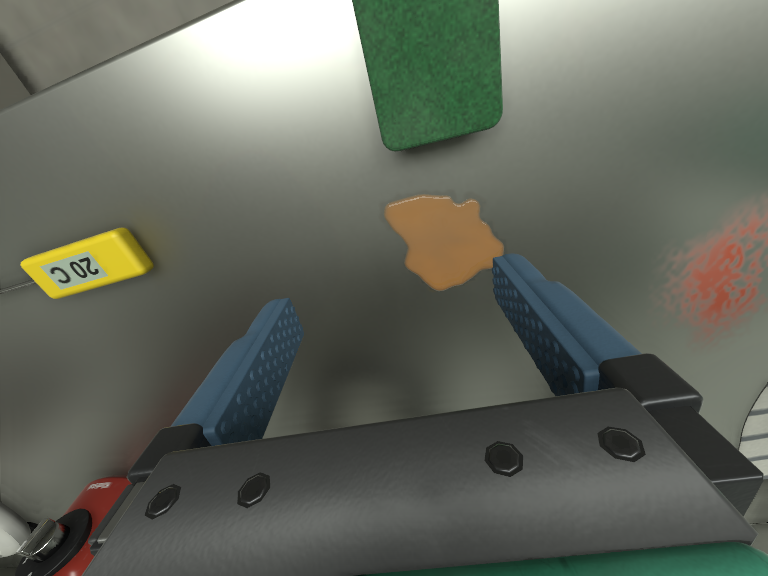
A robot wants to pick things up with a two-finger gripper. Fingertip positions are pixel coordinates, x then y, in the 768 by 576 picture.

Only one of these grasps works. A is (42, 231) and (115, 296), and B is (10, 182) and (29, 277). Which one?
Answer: A

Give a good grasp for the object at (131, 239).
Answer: [[66, 227], [118, 291]]

